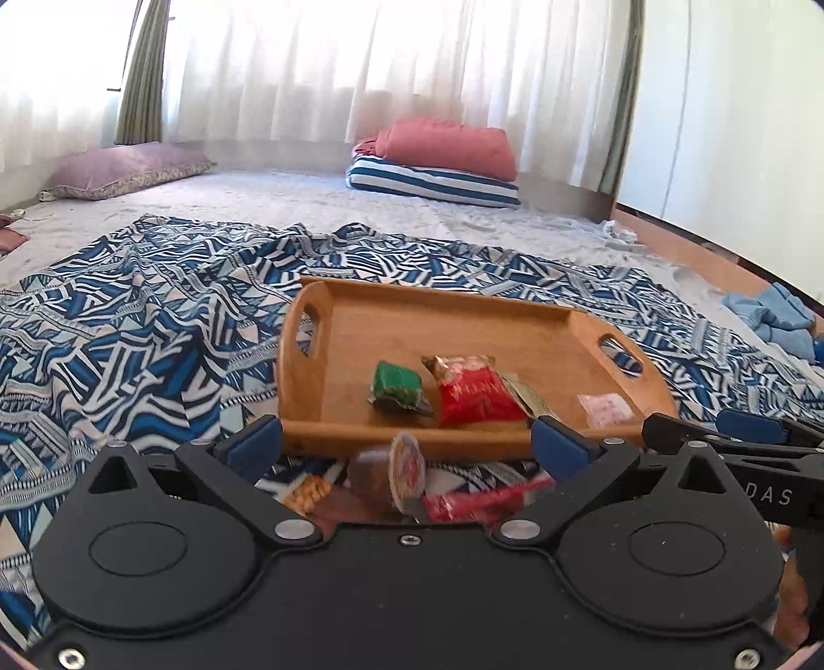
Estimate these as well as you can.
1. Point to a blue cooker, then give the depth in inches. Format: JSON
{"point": null, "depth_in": null}
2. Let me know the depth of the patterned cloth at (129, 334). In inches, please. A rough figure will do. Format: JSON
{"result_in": 12}
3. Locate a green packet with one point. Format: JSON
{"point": [398, 384]}
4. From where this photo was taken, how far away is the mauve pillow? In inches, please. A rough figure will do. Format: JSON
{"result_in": 38}
